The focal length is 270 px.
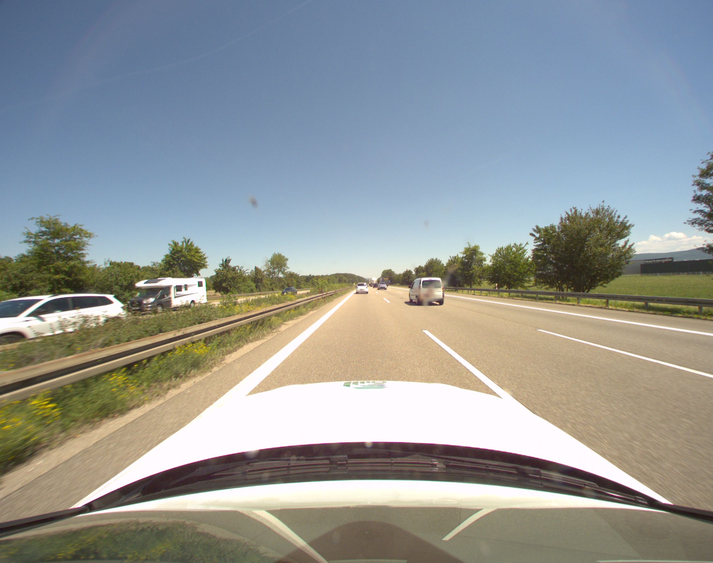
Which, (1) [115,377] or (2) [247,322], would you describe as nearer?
(1) [115,377]

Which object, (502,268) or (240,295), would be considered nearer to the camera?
(502,268)

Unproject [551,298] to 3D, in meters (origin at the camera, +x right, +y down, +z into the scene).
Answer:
(15.41, 1.51, 21.60)

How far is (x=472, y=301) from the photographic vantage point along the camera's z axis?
19.9 meters

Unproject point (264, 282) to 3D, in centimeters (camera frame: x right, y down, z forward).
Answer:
(-2438, 59, 6711)

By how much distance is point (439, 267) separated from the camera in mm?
64206

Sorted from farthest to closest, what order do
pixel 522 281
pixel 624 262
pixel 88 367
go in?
pixel 522 281 → pixel 624 262 → pixel 88 367

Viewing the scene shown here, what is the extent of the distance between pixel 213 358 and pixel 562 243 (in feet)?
85.3

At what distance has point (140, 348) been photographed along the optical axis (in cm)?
405

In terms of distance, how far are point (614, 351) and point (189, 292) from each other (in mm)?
27594

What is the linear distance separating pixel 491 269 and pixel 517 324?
28686 millimetres

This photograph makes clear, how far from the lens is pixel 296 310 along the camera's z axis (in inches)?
508

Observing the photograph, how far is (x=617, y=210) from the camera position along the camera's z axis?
20.5m

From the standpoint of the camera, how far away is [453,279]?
50717mm

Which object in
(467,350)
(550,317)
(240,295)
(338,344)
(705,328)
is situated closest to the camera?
(467,350)

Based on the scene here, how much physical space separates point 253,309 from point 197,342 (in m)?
3.36

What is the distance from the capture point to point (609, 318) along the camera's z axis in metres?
10.4

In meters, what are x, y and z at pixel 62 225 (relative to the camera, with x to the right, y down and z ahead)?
(-26.08, -4.72, 23.29)

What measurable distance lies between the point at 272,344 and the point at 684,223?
66.9 ft

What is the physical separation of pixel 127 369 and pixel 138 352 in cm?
33

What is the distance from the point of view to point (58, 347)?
383 centimetres

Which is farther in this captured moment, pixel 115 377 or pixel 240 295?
pixel 240 295

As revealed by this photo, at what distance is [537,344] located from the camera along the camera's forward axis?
6308 mm
